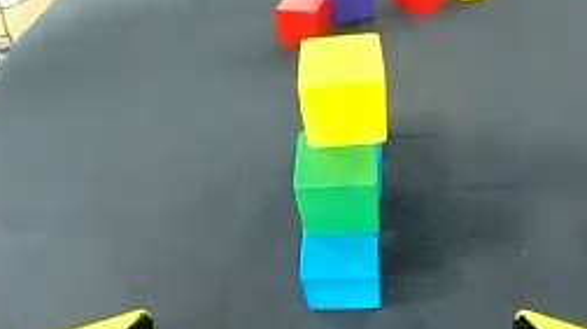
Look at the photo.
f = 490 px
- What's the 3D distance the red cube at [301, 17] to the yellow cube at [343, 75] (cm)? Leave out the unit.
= 16.9
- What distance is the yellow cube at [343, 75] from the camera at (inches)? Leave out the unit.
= 6.6
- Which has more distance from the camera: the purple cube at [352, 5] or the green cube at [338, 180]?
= purple cube
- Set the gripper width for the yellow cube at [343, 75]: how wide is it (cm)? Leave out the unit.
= 2.9
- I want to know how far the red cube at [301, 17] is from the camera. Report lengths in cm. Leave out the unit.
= 32.3
